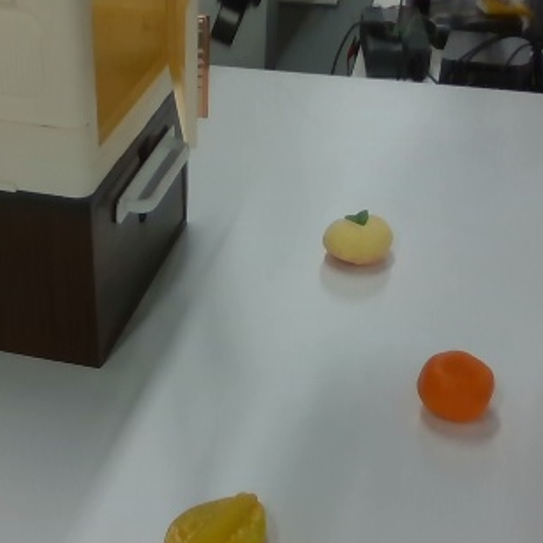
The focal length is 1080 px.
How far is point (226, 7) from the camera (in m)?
0.947
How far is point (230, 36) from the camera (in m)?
0.971
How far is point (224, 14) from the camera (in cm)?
95.2
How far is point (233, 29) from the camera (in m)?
0.965
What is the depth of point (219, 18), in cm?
95.6
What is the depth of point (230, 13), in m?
0.951
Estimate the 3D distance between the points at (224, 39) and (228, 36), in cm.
0.6
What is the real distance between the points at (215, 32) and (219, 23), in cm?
0.9
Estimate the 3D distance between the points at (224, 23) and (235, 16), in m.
0.012
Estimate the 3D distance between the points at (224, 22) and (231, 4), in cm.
3.2
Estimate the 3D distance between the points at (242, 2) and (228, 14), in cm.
3.5
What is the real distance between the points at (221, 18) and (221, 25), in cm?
0.7
